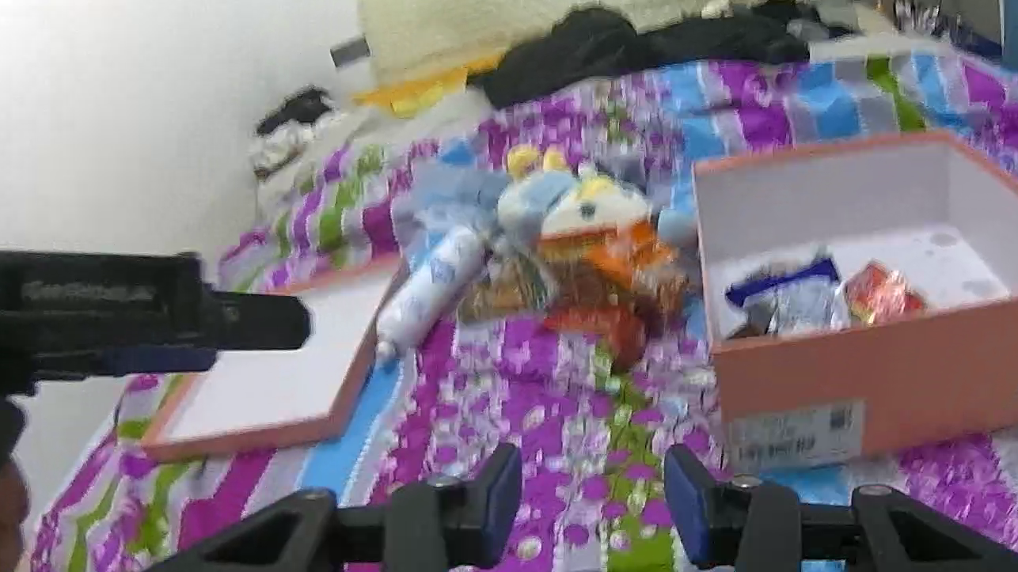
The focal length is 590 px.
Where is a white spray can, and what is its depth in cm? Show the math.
Location: (456, 261)
Edges: (406, 280), (443, 311)
Size in the image = √((443 - 406)² + (311 - 280)²) = 48 px
True size ≈ 6.0 cm
Depth = focal length · true size / size in the image = 590 · 6.0 / 48 = 73.8 cm
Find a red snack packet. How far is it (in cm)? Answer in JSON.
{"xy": [879, 293], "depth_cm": 46.0}
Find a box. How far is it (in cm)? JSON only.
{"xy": [1010, 343], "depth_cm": 31.5}
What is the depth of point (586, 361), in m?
0.57
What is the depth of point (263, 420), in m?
0.61
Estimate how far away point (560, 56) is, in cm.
115.6
